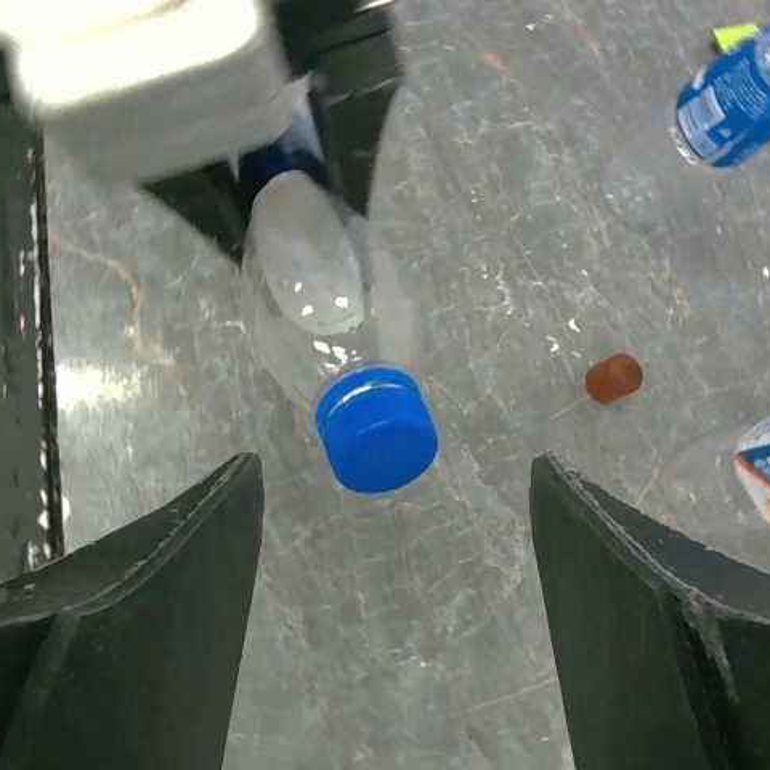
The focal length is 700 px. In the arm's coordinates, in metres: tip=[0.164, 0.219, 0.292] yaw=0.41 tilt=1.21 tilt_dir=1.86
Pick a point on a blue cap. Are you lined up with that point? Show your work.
Blue cap: at (371, 416)
Going straight down, the gripper lands at: (352, 493)
Gap right in the image ≈ 0.002 m
Gap up in the image ≈ 0.019 m
Image right, in the arm's axes = (cos(yaw), sin(yaw)) = (cos(0.41), sin(0.41)) = (0.917, 0.399)
Image up, in the arm's axes = (-sin(yaw), cos(yaw)) = (-0.399, 0.917)
Move = gap right × image right + gap up × image up = 0.002 × (0.917, 0.399) + 0.019 × (-0.399, 0.917) = (-0.006, 0.018) m
Goal = tip + move = (0.164, 0.219) + (-0.006, 0.018) = (0.158, 0.237) m
Length of the move = √((-0.006)² + 0.018²) = 0.019 m
Lined up (within 0.02 m)? 0.019 < 0.02, so yes
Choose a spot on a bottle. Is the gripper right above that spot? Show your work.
Bottle: at (759, 87)
Going straight down, the gripper lands at: (352, 493)
Gap right in the image ≈ 0.258 m
Gap up in the image ≈ 0.262 m
Image right, in the arm's axes = (cos(yaw), sin(yaw)) = (cos(0.41), sin(0.41)) = (0.917, 0.399)
Image up, in the arm's axes = (-sin(yaw), cos(yaw)) = (-0.399, 0.917)
Move = gap right × image right + gap up × image up = 0.258 × (0.917, 0.399) + 0.262 × (-0.399, 0.917) = (0.132, 0.343) m
Goal = tip + move = (0.164, 0.219) + (0.132, 0.343) = (0.296, 0.562) m
Length of the move = √(0.132² + 0.343²) = 0.368 m
Lined up (within 0.02 m)? 0.368 ≥ 0.02, so no
